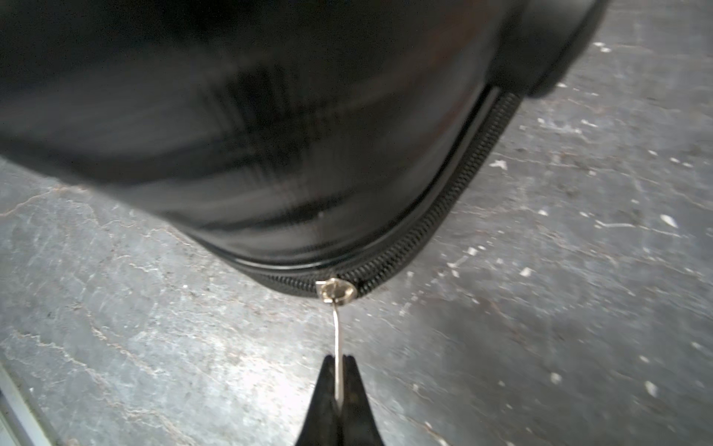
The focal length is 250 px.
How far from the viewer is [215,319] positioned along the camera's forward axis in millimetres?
199

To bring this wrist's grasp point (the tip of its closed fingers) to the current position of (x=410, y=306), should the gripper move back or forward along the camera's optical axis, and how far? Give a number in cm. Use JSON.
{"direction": "forward", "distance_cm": 8.6}

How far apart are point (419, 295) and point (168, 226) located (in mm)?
226

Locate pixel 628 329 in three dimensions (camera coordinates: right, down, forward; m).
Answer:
(0.182, 0.063, 0.159)

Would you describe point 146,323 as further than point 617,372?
Yes

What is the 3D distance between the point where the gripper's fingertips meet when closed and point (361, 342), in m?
0.09

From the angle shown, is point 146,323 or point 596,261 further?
point 146,323

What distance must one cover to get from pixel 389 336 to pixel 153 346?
18.7cm

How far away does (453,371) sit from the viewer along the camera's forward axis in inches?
6.53

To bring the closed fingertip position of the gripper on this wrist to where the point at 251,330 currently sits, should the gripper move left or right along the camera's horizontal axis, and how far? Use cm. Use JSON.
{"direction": "left", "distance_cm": 7.2}

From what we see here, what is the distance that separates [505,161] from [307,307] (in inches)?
7.51

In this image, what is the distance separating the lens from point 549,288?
172 millimetres

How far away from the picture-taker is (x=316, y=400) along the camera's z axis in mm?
70

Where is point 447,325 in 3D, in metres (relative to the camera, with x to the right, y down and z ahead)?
(0.072, 0.066, 0.174)

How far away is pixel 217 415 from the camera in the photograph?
7.05 inches

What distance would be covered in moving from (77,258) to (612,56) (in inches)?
20.05

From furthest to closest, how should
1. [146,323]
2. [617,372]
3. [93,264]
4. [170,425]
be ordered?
[93,264] > [146,323] > [170,425] > [617,372]

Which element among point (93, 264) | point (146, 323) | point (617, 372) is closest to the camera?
point (617, 372)

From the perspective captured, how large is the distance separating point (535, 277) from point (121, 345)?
12.71 inches

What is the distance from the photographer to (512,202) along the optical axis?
0.628 ft

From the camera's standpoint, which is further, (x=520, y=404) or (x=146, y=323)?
(x=146, y=323)

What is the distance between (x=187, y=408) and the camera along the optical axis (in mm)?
183

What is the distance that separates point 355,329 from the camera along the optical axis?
0.18m

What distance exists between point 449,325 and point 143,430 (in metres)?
0.23

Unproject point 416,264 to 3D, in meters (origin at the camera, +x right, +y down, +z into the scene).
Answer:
(0.054, 0.029, 0.188)

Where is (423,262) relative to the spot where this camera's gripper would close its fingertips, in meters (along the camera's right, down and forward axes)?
(0.059, -0.023, 0.092)

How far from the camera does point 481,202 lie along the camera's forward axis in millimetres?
195
